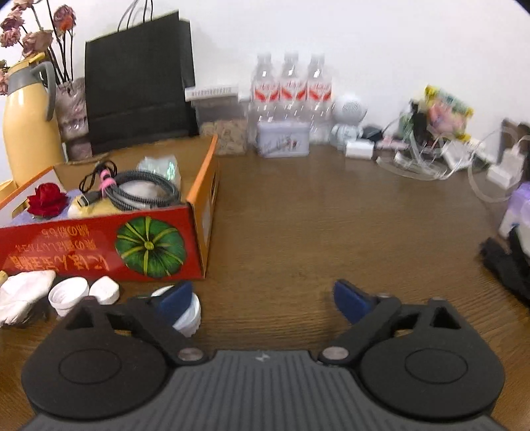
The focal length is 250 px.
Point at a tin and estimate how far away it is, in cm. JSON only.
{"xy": [283, 137], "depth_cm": 47.3}
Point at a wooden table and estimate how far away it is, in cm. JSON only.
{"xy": [315, 232], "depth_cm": 25.7}
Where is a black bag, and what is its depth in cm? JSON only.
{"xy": [139, 85], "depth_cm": 41.4}
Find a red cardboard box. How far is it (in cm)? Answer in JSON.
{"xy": [99, 245], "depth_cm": 16.8}
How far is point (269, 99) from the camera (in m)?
0.51
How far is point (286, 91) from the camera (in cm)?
50.0
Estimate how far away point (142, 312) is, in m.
0.08
